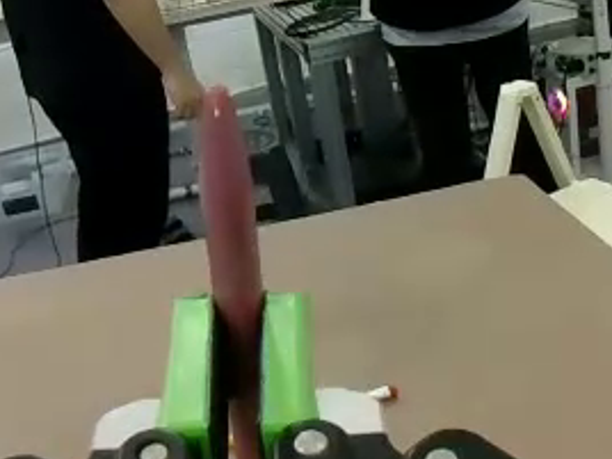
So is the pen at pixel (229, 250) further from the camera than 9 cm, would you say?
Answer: Yes
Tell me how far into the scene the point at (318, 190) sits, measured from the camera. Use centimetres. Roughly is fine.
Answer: The depth is 270 cm.
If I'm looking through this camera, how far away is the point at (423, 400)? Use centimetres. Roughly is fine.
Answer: About 49 cm from the camera.
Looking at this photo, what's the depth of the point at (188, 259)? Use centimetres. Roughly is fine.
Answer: Approximately 72 cm.
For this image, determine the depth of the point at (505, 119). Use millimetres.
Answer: 1186 mm, roughly.
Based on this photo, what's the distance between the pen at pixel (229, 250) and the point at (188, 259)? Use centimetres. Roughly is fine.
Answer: The distance is about 59 cm.
